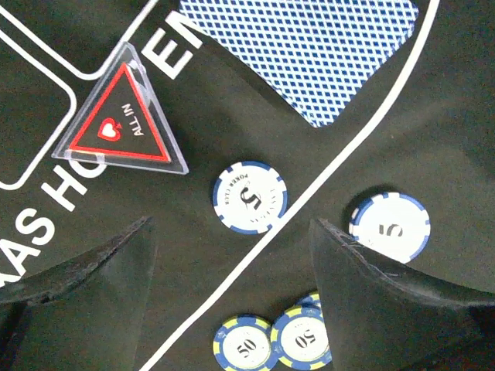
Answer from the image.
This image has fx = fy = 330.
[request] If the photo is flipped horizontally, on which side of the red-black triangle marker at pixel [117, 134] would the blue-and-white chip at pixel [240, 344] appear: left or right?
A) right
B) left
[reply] B)
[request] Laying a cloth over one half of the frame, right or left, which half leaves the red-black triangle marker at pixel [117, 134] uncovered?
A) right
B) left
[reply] A)
